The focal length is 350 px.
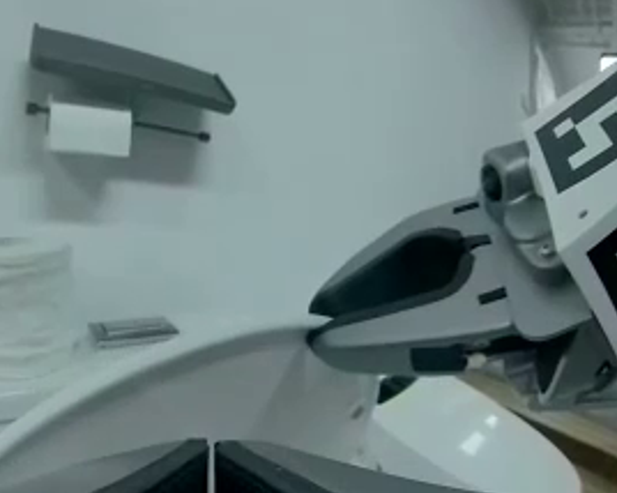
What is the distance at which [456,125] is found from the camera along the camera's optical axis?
4.312 feet

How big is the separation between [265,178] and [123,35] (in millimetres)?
356

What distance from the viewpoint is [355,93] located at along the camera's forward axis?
0.827 m

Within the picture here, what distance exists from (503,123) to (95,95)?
1.978 meters

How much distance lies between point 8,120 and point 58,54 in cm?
11.9

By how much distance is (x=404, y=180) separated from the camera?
42.06 inches

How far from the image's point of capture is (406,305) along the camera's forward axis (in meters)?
0.170

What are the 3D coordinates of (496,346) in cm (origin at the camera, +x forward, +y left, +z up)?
(14.9, -8.4, -4.2)

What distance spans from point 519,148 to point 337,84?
2.246 ft

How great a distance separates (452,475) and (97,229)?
72.8cm

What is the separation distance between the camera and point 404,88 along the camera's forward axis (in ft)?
3.235

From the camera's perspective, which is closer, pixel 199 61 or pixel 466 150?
pixel 199 61

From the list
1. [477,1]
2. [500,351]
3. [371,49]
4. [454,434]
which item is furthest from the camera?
[477,1]

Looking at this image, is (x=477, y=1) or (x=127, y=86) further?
(x=477, y=1)

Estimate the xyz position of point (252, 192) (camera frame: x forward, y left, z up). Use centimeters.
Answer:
(65.1, 10.3, 10.3)

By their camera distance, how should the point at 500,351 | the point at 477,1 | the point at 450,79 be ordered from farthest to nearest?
1. the point at 477,1
2. the point at 450,79
3. the point at 500,351

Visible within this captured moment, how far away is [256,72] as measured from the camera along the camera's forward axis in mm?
604

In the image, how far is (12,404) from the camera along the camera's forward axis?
0.567 feet

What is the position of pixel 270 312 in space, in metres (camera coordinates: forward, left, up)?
(0.753, 0.080, -0.144)

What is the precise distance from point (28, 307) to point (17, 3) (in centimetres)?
41.6

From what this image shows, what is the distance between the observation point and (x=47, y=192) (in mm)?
382

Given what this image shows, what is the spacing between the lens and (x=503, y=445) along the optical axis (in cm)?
66.5

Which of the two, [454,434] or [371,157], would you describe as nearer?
[454,434]
